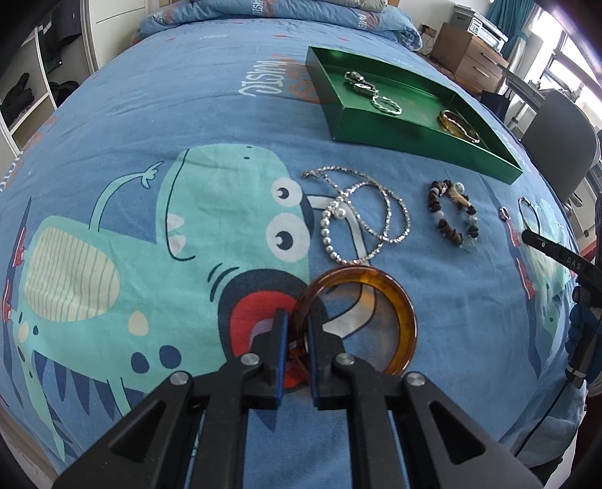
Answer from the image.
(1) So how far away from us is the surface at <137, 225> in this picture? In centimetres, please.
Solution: 13.0 cm
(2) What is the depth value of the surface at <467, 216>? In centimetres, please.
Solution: 16.6 cm
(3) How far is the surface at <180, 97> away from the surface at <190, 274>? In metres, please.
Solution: 0.216 m
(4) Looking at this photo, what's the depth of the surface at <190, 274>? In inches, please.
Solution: 4.9 in
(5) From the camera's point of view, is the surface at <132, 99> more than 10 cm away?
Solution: yes
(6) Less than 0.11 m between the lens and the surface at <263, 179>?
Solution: no
